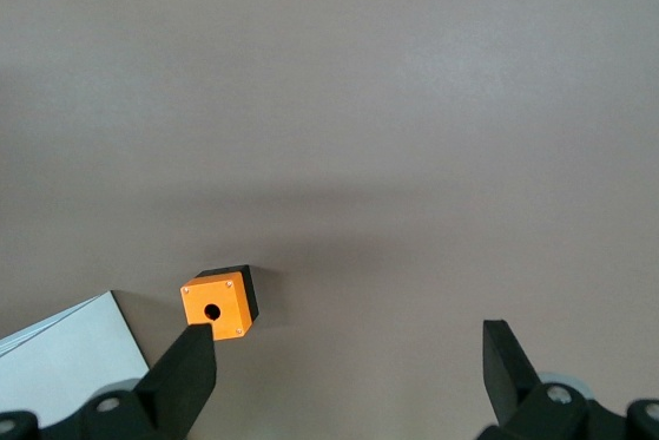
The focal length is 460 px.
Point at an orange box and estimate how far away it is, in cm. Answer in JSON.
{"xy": [219, 296], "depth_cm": 58.2}
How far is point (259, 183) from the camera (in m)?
0.627
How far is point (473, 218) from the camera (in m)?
0.615
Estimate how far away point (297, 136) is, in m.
0.617
